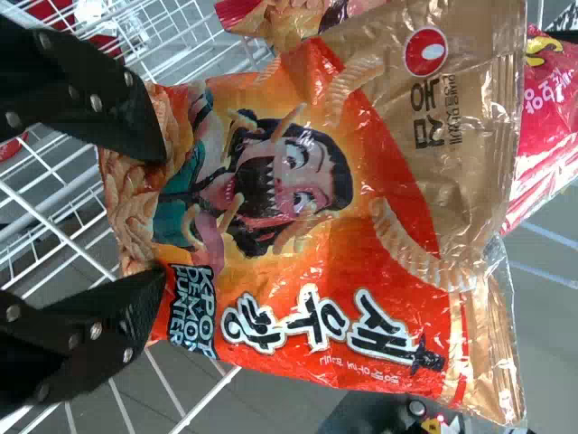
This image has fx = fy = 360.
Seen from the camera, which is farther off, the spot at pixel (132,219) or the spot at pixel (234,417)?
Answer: the spot at pixel (234,417)
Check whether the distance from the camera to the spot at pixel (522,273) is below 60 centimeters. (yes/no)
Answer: no
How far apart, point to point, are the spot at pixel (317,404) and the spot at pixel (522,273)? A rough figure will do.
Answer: 86 centimeters
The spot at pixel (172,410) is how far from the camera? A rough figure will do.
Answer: 53 centimeters
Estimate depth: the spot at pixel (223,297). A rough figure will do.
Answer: 14 centimeters
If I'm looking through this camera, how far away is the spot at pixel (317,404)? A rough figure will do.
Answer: 81 centimeters
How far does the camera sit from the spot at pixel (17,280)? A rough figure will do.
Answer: 35 centimeters
